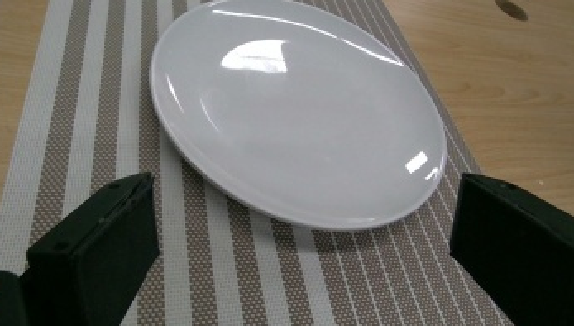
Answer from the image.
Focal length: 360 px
Determine whether the spot at pixel [449, 315] or the spot at pixel [429, 60] is closer to the camera.
The spot at pixel [449, 315]
For the spot at pixel [270, 278] and the spot at pixel [384, 116], which is farther from the camera?
The spot at pixel [384, 116]
What's the z-distance of the spot at pixel [149, 189] from the camera? Answer in m. Roughly is fine.
0.08 metres
the depth at the spot at pixel [182, 249]? Answer in m. Roughly is fine.
0.17 metres
